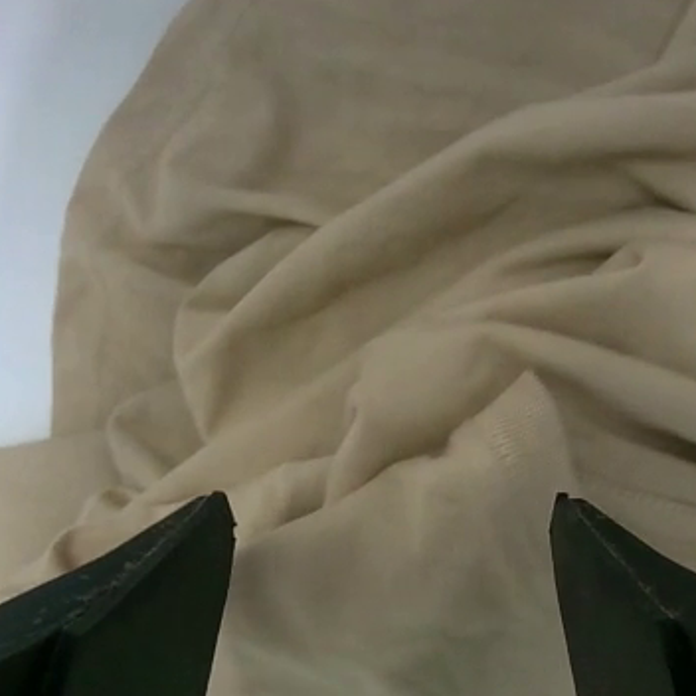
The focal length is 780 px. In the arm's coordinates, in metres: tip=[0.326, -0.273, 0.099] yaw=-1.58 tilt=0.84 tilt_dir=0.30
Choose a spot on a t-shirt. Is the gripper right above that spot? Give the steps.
T-shirt: pixel (576, 337)
Spot straight below the gripper: (421, 494)
Error right in the image ≈ 0.031 m
Error up in the image ≈ 0.034 m
Image right, in the arm's axes = (cos(yaw), sin(yaw)) = (cos(-1.58), sin(-1.58)) = (-0.009, -1.000)
Image up, in the arm's axes = (-sin(yaw), cos(yaw)) = (1.000, -0.009)
Move = error right × image right + error up × image up = 0.031 × (-0.009, -1.000) + 0.034 × (1.000, -0.009) = (0.034, -0.031) m
Goal = tip + move = (0.326, -0.273) + (0.034, -0.031) = (0.360, -0.304) m
Length of the move = √(0.034² + (-0.031)²) = 0.046 m
Lined up (within 0.02 m)? 0.046 ≥ 0.02, so no
